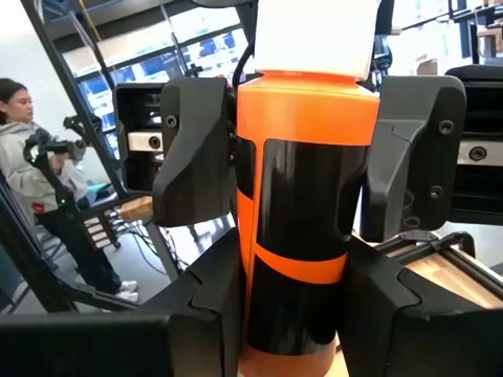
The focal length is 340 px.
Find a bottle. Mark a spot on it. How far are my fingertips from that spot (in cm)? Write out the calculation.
Where the fingertips would meet: at (292, 243), depth ≈ 10.9 cm
Bottle: at (306, 109), depth ≈ 6.7 cm
Ahead = object depth - fingertip depth = 6.7 - 10.9 = -4.2 cm
Right of the fingertips ≈ -0.1 cm
Down from the fingertips ≈ -3.3 cm
Total distance = sqrt(ahead^2 + right^2 + down^2) = sqrt((-4.2)^2 + (-0.1)^2 + (-3.3)^2) = 5.3 cm
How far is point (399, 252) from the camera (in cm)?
73.7
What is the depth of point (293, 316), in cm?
7.8
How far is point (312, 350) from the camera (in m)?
0.082
